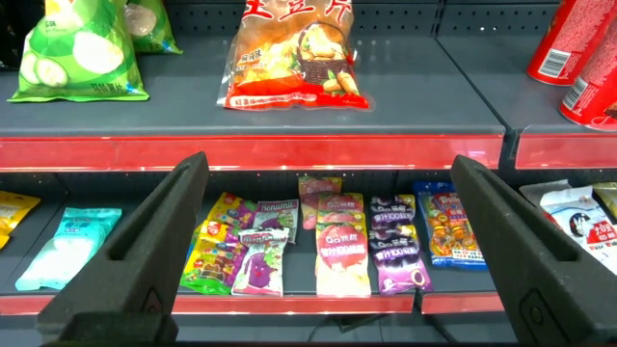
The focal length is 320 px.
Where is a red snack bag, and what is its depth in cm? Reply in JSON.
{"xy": [293, 53], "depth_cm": 37.2}
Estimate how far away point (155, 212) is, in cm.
9.5
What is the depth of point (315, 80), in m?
0.377
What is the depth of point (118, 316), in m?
0.064
